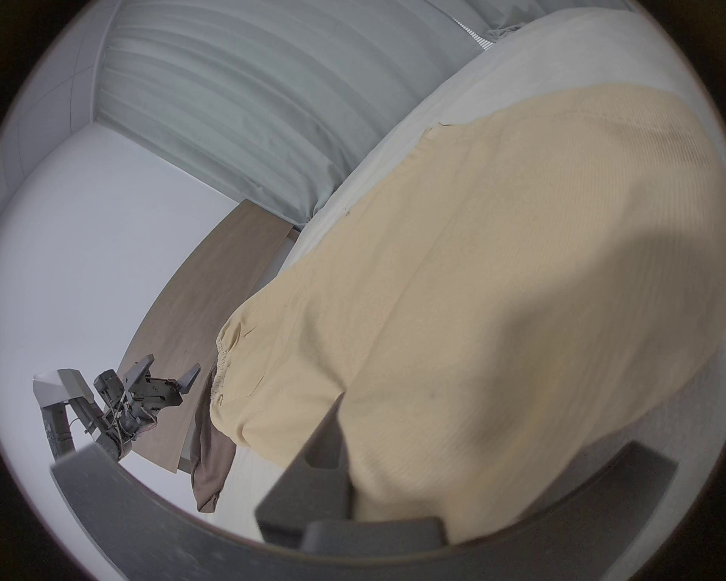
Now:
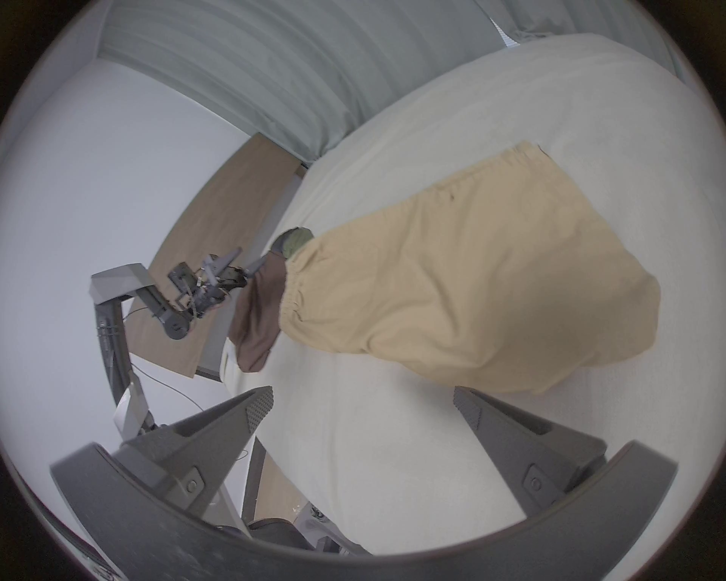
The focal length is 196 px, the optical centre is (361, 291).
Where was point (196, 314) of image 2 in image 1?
[125, 437]
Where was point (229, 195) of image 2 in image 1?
[213, 269]
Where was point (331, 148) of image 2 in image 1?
[320, 206]
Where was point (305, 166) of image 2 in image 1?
[298, 229]
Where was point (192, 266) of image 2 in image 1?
[170, 351]
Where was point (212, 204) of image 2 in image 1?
[194, 279]
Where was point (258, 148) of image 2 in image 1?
[245, 216]
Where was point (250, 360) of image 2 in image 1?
[199, 500]
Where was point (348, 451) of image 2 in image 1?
out of view
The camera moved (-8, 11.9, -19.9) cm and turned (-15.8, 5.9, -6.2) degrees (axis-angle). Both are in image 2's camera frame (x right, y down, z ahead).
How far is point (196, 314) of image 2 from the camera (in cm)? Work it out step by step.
Same point in image 1: (125, 437)
Lens distortion: too large to triangulate
Depth by eye: about 36.3 cm
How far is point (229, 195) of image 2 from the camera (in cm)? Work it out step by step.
Same point in image 1: (213, 269)
Lens distortion: too large to triangulate
Depth by eye: about 90.8 cm
